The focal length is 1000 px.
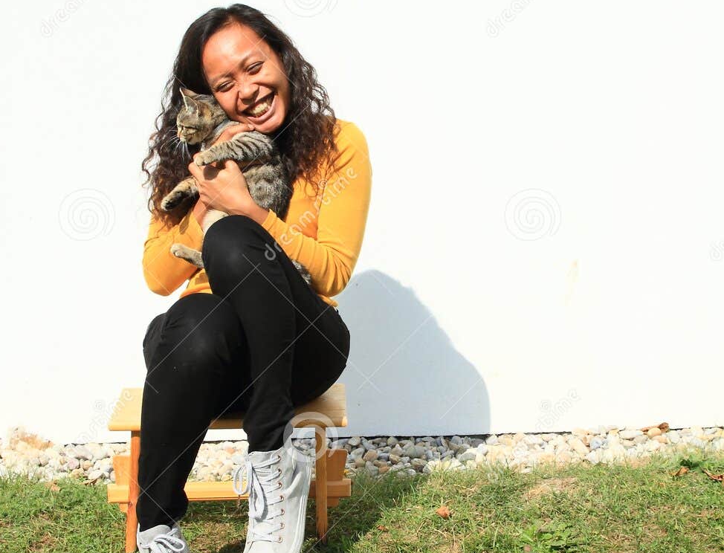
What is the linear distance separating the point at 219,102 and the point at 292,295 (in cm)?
78

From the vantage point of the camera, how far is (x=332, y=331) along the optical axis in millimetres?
3180

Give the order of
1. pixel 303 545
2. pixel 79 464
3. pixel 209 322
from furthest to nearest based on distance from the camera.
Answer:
pixel 79 464, pixel 303 545, pixel 209 322

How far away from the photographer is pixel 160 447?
2.82m

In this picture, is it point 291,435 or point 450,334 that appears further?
point 450,334

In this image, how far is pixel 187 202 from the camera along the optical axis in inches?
132

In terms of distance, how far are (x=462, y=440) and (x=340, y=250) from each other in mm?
1823

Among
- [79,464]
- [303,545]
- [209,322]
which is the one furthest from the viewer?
[79,464]

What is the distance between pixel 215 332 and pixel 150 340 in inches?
21.0

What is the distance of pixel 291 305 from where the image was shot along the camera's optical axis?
290cm

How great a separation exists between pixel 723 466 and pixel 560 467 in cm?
66

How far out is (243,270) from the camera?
9.23 feet

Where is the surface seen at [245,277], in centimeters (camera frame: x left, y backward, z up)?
(32, -282, 0)

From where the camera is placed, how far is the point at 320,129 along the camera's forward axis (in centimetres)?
335

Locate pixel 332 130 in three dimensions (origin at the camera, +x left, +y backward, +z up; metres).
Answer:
(0.10, -3.39, 0.48)

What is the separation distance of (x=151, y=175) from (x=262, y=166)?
0.52 metres

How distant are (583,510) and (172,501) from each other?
5.00ft

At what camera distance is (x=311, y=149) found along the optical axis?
333 centimetres

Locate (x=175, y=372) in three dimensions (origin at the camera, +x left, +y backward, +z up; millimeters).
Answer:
(514, -2788, -266)

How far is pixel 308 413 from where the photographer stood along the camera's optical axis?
3314 mm

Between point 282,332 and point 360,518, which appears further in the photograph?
point 360,518

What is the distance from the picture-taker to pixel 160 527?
9.33 feet

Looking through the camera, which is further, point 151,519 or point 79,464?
point 79,464
